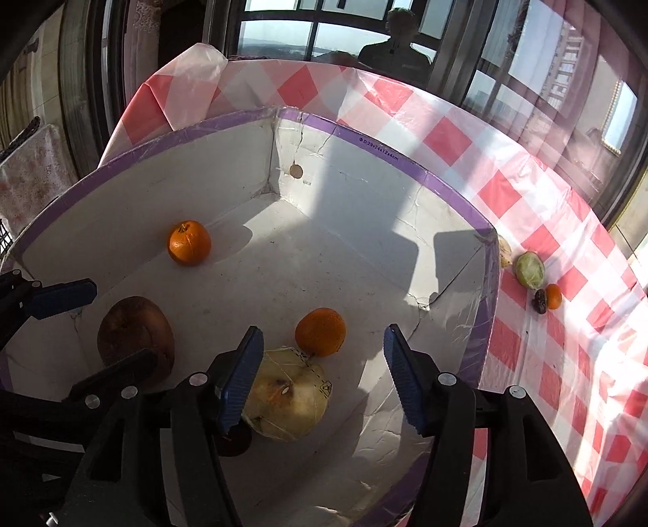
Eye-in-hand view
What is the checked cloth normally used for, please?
Covering a table.

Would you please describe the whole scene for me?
A white container with a purple rim sits on a red-and-white checked cloth, holding several round fruit-like items, with a few more on the cloth beside it. Black gripper parts reach in from the bottom and left of the view. Sunlight comes in through large windows in the background, where a person's silhouette can be seen.

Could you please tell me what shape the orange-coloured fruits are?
The orange-coloured fruits are round.

how far apart the green fruit at pixel <529, 270> and the larger orange at pixel <189, 243>
Round it.
0.44 m.

